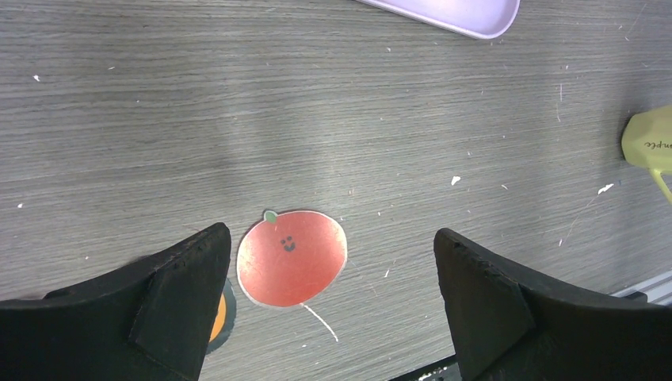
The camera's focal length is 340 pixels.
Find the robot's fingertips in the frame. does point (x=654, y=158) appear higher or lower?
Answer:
Point (x=654, y=158) is higher in the frame.
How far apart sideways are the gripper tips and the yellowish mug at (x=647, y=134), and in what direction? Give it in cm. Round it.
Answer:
34 centimeters to the right.
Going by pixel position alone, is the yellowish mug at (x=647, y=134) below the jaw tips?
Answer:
No.
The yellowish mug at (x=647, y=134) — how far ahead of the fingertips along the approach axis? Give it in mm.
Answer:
About 202 millimeters along the axis.
